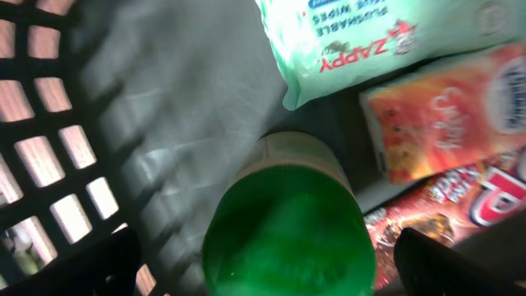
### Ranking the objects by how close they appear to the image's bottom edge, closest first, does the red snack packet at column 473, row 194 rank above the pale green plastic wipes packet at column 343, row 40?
yes

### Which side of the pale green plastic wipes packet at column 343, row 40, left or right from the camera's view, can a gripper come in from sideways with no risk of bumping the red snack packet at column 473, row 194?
left

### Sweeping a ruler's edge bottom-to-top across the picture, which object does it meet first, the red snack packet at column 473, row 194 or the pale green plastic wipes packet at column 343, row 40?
the red snack packet

